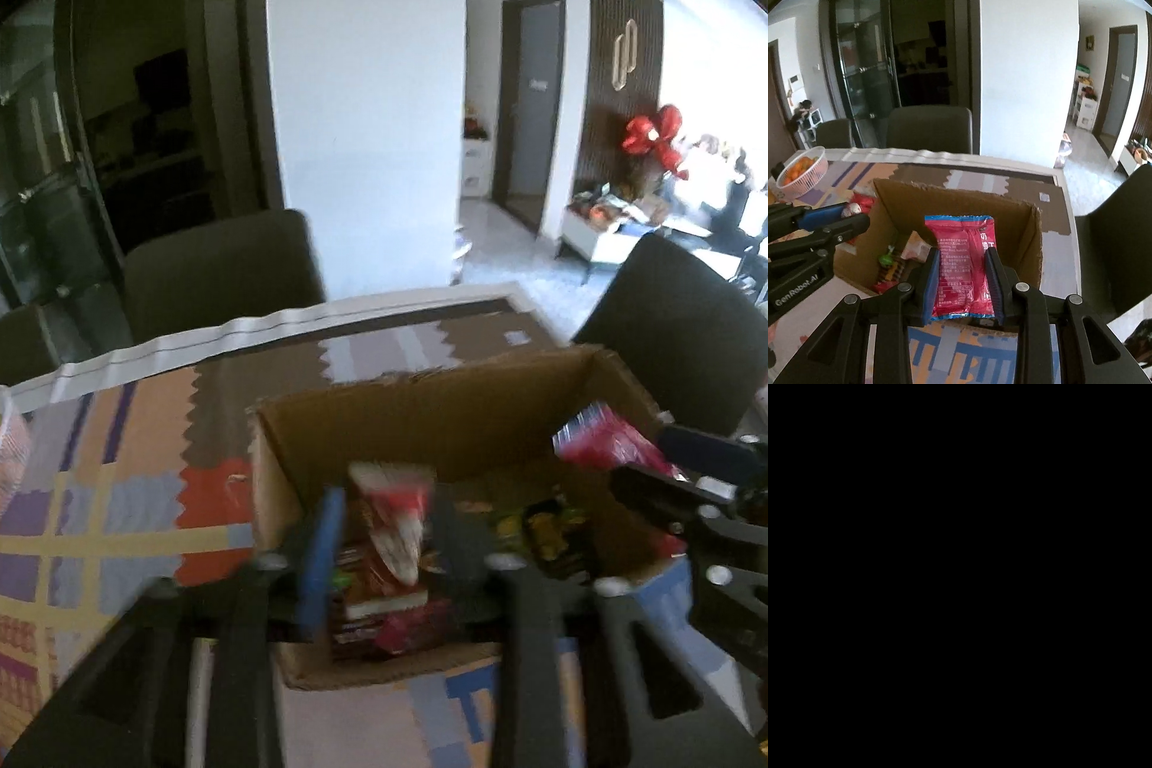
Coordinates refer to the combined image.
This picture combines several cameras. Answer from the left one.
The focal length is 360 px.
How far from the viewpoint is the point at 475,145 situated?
2.698 metres

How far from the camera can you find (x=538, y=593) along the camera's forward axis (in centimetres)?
6.1

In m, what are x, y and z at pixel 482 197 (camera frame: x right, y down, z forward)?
(0.937, -1.805, 3.099)

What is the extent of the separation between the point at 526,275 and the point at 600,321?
5.084 ft

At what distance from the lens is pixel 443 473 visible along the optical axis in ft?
0.957

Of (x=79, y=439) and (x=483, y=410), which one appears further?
(x=79, y=439)

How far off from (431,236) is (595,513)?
1.223 meters

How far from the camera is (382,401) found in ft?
0.680

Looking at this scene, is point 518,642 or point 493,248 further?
point 493,248

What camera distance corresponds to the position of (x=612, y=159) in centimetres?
169.9

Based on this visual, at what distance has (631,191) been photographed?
180.2cm

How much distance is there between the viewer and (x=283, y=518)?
0.632 feet

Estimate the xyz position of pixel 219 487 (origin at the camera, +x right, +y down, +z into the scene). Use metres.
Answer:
(-0.161, 0.099, 0.317)

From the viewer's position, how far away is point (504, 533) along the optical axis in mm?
267

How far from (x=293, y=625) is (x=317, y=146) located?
121.0cm

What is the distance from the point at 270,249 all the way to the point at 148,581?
51.6 centimetres

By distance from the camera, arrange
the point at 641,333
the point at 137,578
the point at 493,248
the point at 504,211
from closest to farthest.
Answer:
1. the point at 137,578
2. the point at 641,333
3. the point at 493,248
4. the point at 504,211
